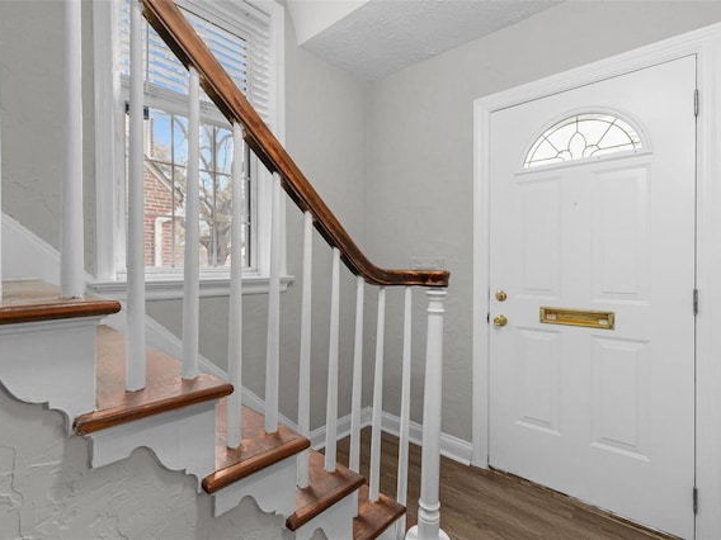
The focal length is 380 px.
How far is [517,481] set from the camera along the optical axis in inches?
84.2

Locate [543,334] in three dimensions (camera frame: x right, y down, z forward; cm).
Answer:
(102, 36, 211)

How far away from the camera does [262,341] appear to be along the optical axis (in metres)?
2.17

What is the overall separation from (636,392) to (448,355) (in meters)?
0.99

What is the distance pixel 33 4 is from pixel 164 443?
5.88 feet

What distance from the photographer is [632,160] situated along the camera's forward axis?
184cm

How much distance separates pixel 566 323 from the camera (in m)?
2.03

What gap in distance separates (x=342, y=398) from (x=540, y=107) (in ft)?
7.41

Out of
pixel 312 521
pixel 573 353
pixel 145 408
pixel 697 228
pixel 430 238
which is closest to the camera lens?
pixel 145 408

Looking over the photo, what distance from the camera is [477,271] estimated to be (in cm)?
232

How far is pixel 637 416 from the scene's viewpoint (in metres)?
1.83

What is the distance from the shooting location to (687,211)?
5.57 feet

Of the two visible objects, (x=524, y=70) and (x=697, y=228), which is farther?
(x=524, y=70)

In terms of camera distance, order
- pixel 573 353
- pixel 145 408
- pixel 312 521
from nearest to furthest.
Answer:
pixel 145 408 < pixel 312 521 < pixel 573 353

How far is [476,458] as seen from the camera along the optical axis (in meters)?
2.30

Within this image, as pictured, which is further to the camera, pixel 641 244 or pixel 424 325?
pixel 424 325

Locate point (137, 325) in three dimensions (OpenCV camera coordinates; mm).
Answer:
(-431, 107, 722)

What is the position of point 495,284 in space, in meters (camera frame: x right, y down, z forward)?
(0.81, 0.09, 2.27)

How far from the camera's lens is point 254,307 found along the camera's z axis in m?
2.16

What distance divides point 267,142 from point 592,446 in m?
2.13

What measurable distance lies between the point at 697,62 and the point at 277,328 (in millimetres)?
2129

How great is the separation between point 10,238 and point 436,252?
83.9 inches
